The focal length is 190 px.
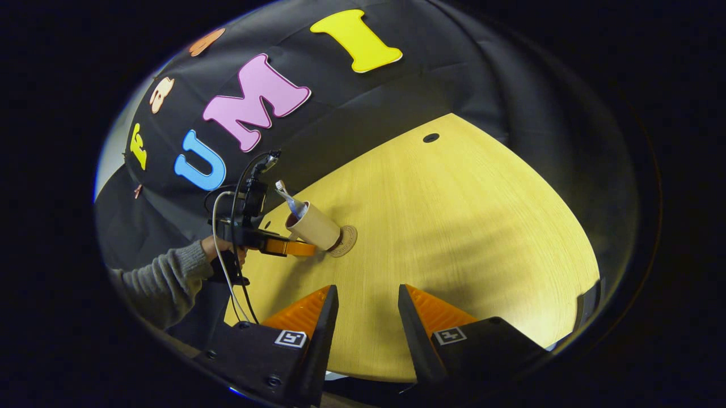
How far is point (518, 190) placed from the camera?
20.2 cm

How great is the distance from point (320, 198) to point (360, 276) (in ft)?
1.31

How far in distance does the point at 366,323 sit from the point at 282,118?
0.66 meters

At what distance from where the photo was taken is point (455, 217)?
0.26 meters

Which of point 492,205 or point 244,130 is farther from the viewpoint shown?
point 244,130

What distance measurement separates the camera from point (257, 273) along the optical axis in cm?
57.1

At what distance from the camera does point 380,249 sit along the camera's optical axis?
1.021 ft

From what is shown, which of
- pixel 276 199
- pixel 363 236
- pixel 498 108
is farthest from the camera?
pixel 276 199

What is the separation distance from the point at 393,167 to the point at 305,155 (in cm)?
35.8

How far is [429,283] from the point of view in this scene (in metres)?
0.21

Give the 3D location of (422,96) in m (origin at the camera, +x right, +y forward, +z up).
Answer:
(0.187, 0.452, 0.407)

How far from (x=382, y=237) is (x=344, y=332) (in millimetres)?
205

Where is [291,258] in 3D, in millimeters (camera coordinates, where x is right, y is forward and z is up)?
(-211, 483, -162)

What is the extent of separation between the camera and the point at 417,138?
497mm

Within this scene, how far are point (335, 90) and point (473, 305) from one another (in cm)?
64.1

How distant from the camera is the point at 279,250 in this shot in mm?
293

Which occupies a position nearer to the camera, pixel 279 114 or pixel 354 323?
pixel 354 323

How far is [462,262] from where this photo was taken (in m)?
0.20

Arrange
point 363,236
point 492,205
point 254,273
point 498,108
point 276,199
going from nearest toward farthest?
point 492,205
point 363,236
point 498,108
point 254,273
point 276,199

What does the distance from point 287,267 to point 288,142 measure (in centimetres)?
47.8

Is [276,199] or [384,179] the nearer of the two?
[384,179]

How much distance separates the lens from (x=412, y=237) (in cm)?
28.7

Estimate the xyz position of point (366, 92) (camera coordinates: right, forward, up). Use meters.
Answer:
(0.006, 0.445, 0.404)
